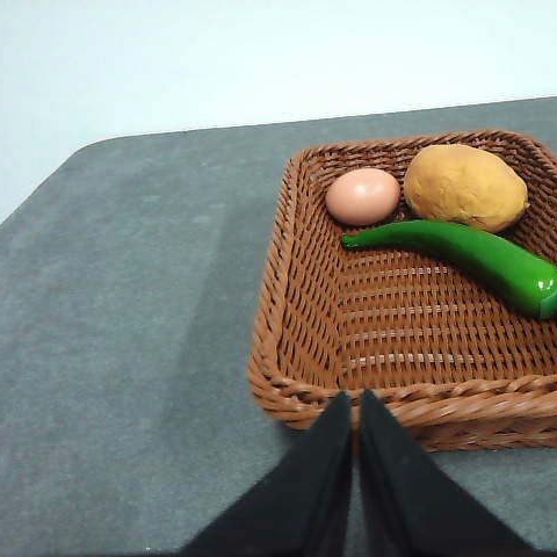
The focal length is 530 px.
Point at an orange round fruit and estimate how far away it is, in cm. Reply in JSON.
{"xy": [465, 187], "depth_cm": 36.0}
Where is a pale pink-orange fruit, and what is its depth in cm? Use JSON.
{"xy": [361, 195], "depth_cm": 39.5}
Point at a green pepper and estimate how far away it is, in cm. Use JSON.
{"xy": [475, 259], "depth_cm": 32.5}
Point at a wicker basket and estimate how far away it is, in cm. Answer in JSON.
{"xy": [325, 349], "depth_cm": 28.6}
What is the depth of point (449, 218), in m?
0.374
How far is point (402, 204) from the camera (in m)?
0.417
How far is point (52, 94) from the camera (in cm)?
65.2
